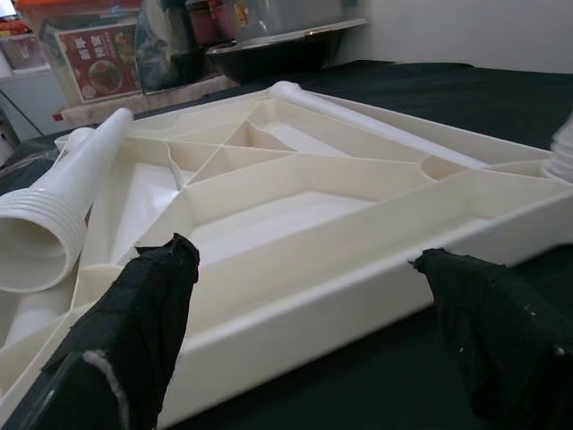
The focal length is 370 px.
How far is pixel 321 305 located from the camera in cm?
14.0

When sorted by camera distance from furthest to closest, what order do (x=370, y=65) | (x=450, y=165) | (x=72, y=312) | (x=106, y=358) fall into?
1. (x=370, y=65)
2. (x=450, y=165)
3. (x=72, y=312)
4. (x=106, y=358)

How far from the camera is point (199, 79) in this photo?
3.533 feet

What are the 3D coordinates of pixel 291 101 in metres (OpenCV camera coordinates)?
(0.001, -0.141, 0.442)

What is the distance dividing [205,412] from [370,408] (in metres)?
0.062

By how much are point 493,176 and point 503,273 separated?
13.7 cm

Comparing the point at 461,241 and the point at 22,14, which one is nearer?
the point at 461,241

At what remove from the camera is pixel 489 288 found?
2.91 inches

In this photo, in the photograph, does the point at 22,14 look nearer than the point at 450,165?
No

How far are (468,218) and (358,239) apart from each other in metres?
0.068

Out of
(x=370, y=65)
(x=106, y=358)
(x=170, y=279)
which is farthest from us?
(x=370, y=65)

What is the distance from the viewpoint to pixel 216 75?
1.096 metres

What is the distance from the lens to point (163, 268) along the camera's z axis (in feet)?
0.266

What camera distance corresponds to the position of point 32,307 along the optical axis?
6.96 inches

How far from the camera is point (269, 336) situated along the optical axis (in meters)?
0.137

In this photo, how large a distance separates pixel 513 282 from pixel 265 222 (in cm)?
17.9

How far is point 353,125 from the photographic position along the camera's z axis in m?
0.316

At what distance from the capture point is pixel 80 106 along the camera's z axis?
1011 mm

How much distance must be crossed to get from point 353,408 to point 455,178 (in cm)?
12.9

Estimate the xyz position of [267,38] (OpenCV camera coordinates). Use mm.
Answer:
(-52, -402, 812)

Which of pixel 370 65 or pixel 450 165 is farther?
pixel 370 65

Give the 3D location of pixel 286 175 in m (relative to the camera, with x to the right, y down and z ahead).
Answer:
(-0.003, -0.031, 0.263)

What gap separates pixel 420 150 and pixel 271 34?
67.7cm
